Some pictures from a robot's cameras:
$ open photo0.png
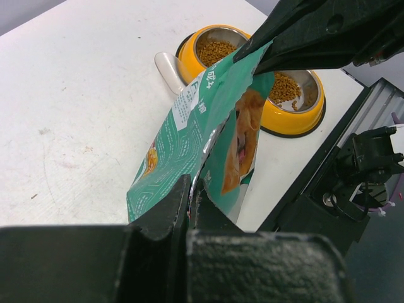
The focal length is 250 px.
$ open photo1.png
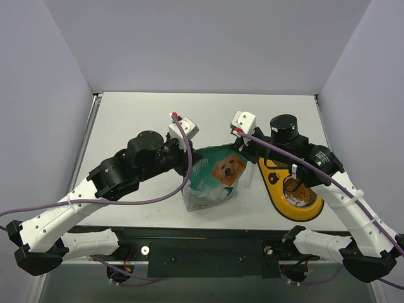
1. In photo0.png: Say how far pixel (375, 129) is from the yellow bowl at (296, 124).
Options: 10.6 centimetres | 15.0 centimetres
15.0 centimetres
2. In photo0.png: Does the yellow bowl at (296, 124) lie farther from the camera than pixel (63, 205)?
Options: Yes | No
Yes
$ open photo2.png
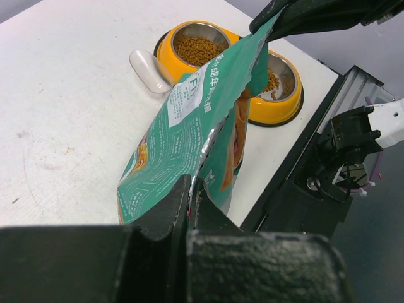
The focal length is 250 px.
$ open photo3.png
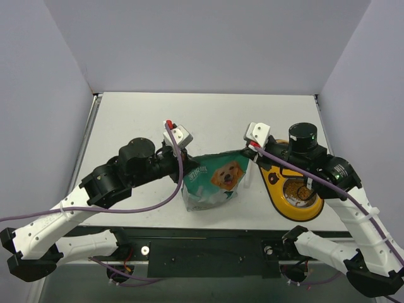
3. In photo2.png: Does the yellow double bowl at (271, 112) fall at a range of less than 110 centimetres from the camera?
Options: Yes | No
Yes
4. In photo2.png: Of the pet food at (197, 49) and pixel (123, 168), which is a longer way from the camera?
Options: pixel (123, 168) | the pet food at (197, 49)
the pet food at (197, 49)
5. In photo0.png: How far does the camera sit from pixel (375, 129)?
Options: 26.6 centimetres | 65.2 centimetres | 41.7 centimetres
41.7 centimetres
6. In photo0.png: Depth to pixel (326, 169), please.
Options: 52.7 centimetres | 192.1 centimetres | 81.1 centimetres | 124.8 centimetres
52.7 centimetres
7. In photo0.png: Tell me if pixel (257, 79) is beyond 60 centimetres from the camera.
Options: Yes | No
No
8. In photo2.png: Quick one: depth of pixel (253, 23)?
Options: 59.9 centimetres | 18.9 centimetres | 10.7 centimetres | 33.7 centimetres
18.9 centimetres
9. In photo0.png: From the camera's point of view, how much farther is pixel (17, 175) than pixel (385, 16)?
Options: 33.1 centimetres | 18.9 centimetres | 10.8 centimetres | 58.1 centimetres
33.1 centimetres
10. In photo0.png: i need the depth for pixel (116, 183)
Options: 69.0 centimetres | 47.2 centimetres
47.2 centimetres
